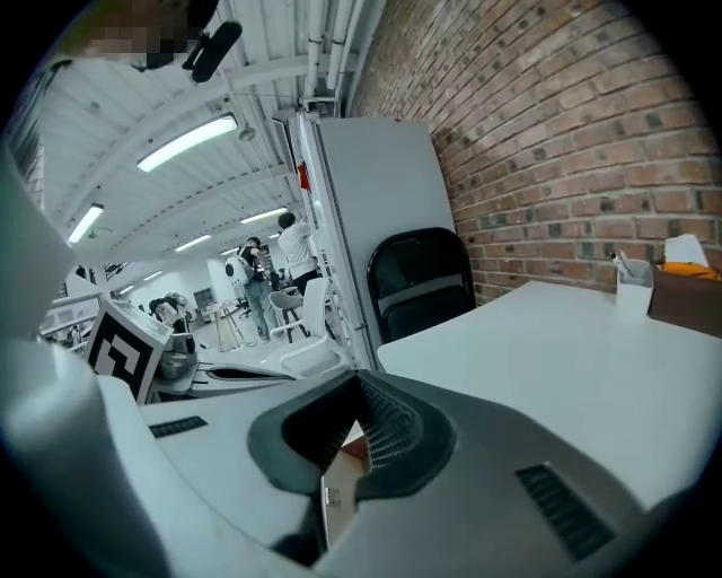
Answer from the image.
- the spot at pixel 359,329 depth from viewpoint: 63.5 cm
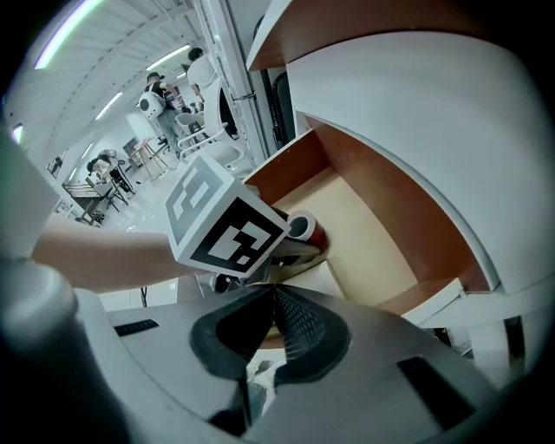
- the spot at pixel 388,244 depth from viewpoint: 15.8 cm
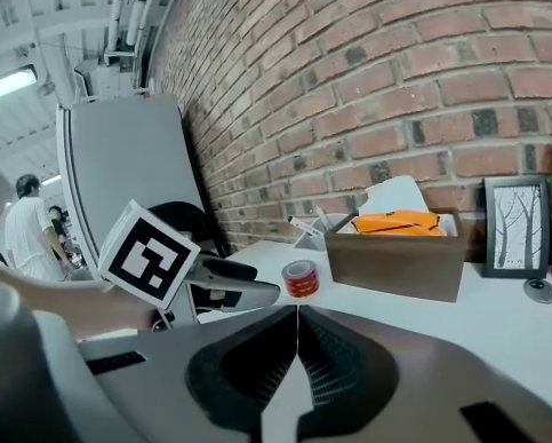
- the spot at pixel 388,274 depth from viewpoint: 21.1 cm
